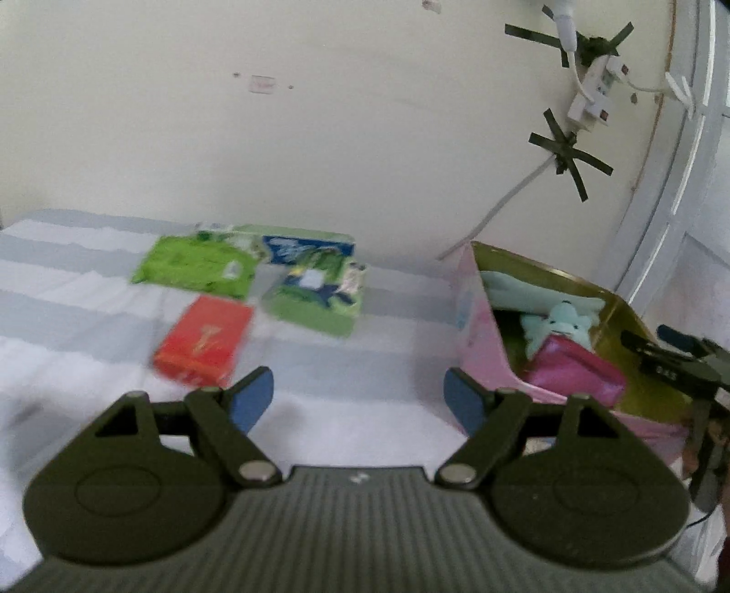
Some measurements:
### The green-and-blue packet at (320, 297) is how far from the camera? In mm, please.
The green-and-blue packet at (320, 297) sits about 307 mm away.

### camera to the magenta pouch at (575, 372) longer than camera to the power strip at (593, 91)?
no

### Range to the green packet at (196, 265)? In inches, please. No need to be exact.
Looks like 12 in.

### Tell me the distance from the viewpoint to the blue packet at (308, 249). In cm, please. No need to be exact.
Somewhere near 40 cm.

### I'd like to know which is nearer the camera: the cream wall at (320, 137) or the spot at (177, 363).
The spot at (177, 363) is nearer the lens.

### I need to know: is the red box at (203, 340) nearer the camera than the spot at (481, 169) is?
yes

